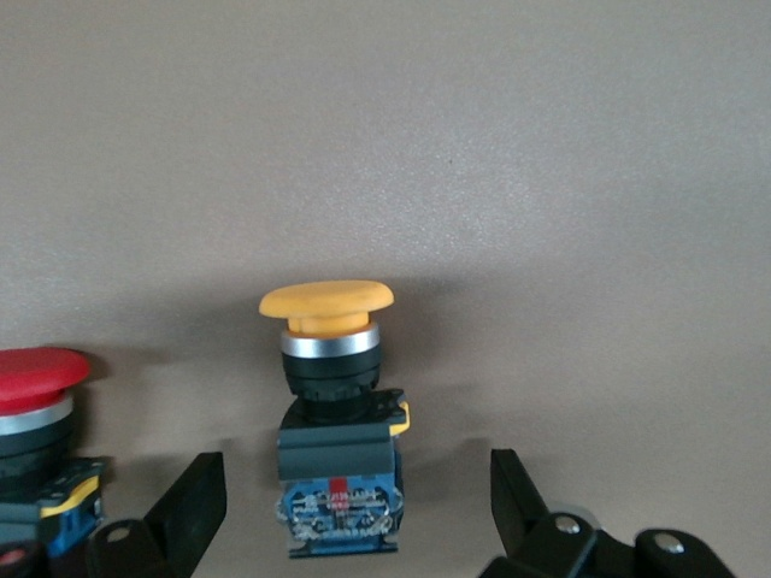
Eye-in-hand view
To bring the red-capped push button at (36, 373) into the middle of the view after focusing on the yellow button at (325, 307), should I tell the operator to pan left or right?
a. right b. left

b

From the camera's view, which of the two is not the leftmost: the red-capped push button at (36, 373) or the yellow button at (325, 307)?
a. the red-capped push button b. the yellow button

b

